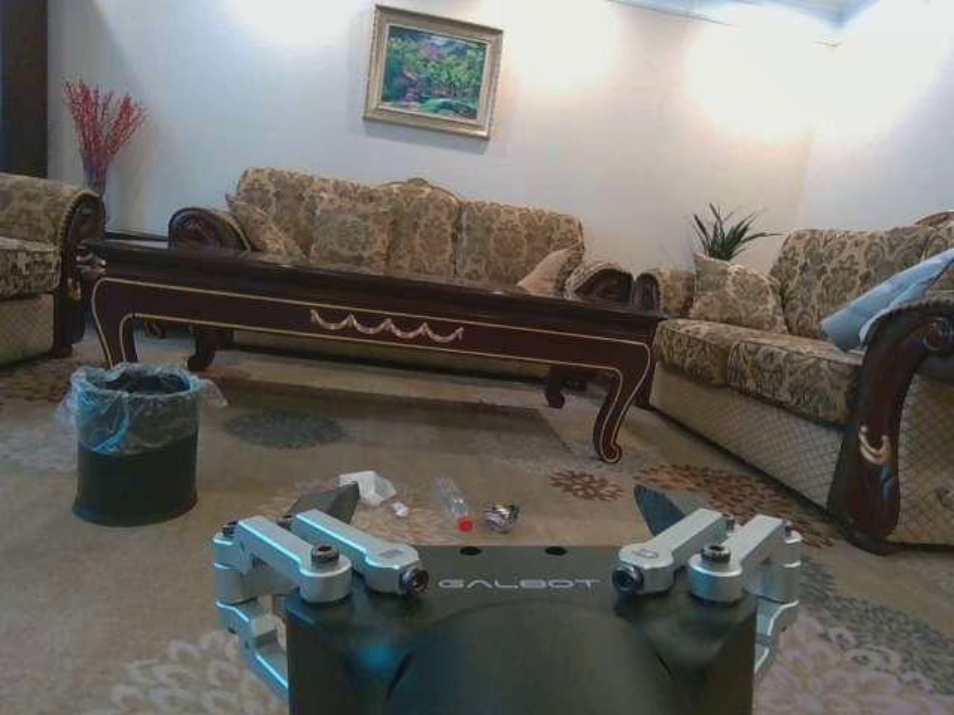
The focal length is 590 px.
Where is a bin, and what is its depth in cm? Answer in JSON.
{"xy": [136, 441], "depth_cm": 109.3}
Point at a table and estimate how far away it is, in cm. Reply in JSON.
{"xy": [374, 313], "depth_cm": 173.6}
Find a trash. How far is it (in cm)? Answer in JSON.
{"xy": [453, 502], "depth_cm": 132.0}
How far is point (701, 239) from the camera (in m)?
3.864
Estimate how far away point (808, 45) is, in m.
3.818
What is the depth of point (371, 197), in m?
3.398
